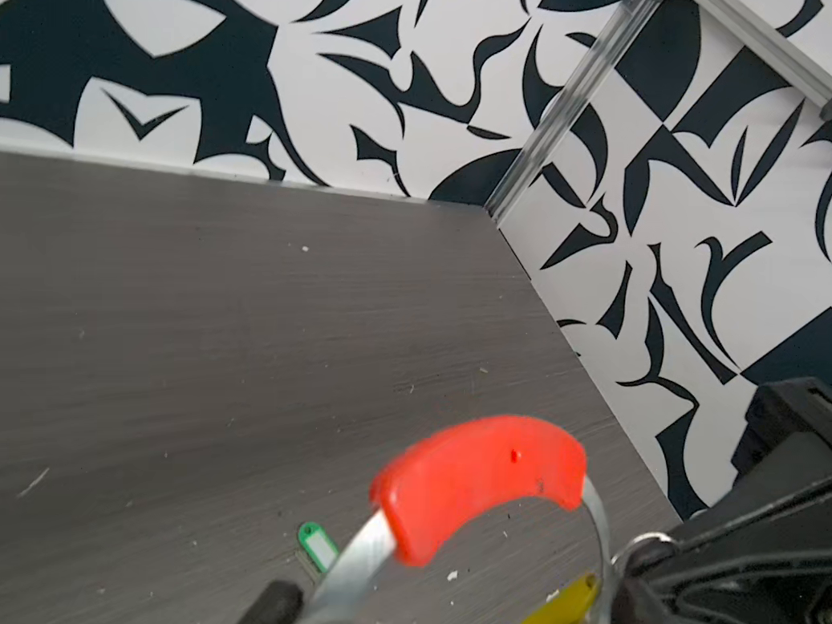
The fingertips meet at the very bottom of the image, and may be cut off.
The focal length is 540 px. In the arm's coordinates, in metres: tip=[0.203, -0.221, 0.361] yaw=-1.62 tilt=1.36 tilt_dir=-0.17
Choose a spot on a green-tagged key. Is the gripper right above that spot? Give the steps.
Green-tagged key: at (315, 540)
Spot straight below the gripper: below the picture
Offset right in the picture ≈ 0.070 m
Offset up in the picture ≈ 0.184 m
Picture right, in the arm's axes = (cos(yaw), sin(yaw)) = (cos(-1.62), sin(-1.62)) = (-0.049, -0.999)
Picture up, in the arm's axes = (-sin(yaw), cos(yaw)) = (0.999, -0.049)
Move = offset right × picture right + offset up × picture up = 0.070 × (-0.049, -0.999) + 0.184 × (0.999, -0.049) = (0.180, -0.079) m
Goal = tip + move = (0.203, -0.221) + (0.180, -0.079) = (0.383, -0.300) m
Length of the move = √(0.180² + (-0.079)²) = 0.197 m
Lined up (within 0.02 m)? 0.197 ≥ 0.02, so no
